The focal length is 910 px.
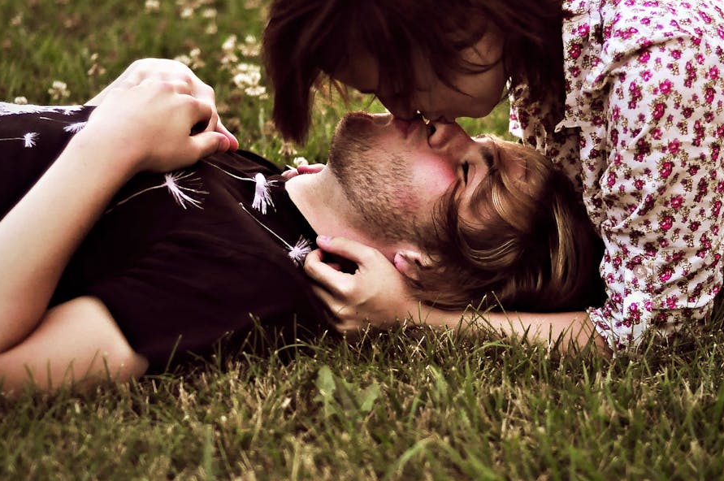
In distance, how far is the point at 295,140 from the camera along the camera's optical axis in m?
2.79

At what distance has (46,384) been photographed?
2288mm

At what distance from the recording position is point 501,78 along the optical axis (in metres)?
2.68

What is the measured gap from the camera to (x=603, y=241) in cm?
281

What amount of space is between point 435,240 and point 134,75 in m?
1.11

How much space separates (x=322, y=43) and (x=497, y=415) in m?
1.09

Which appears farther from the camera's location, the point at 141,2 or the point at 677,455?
the point at 141,2

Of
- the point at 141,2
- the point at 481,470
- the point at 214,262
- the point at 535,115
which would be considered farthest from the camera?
the point at 141,2

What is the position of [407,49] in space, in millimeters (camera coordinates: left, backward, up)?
(-124, -2461, 520)

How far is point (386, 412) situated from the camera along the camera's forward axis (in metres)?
2.29

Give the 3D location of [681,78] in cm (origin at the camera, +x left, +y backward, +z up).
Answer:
(-85, -238, 43)

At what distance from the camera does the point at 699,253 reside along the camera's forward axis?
250 centimetres

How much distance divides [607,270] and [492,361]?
43cm

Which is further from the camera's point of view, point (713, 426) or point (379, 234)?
point (379, 234)

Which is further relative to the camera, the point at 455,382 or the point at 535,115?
the point at 535,115

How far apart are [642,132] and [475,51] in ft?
1.71

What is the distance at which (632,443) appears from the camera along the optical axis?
7.23ft

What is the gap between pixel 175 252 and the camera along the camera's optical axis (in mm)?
2398

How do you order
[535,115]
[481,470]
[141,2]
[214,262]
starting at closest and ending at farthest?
[481,470]
[214,262]
[535,115]
[141,2]

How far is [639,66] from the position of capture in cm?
240

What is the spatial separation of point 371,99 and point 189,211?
859 mm

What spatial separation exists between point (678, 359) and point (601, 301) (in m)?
0.43

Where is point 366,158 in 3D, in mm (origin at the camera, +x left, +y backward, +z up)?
(-15, -2751, 248)
